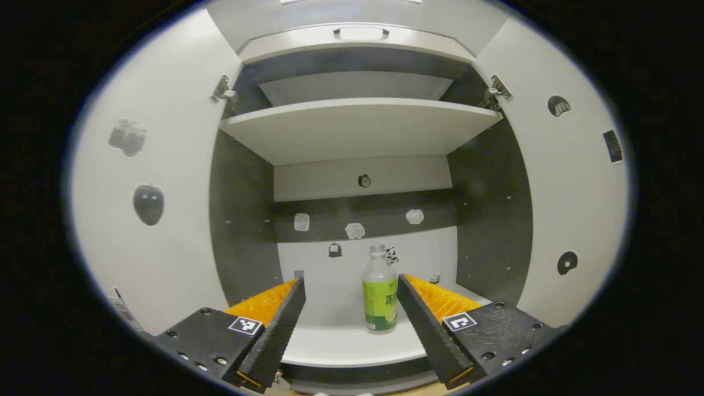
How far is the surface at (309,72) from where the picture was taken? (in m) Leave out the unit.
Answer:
0.292
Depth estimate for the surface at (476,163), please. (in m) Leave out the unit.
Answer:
0.348
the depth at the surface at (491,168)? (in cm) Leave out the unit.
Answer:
29.9
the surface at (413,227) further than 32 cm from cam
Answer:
yes
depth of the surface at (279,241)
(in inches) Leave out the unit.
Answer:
17.5
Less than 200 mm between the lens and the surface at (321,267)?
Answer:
no
